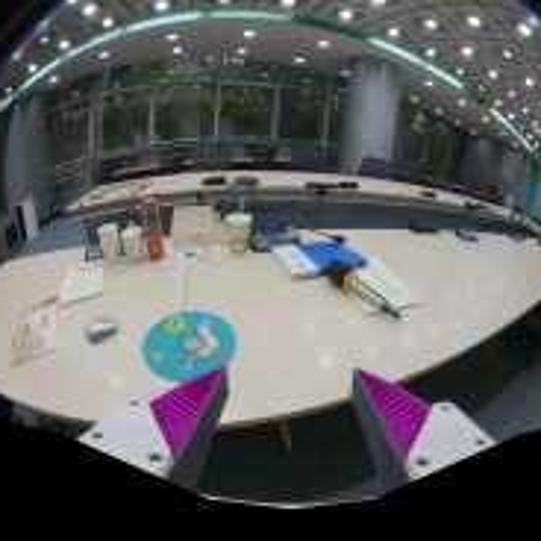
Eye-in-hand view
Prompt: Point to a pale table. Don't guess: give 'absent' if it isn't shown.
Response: (316, 324)

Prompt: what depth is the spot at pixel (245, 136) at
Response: Estimated at 200.5 inches.

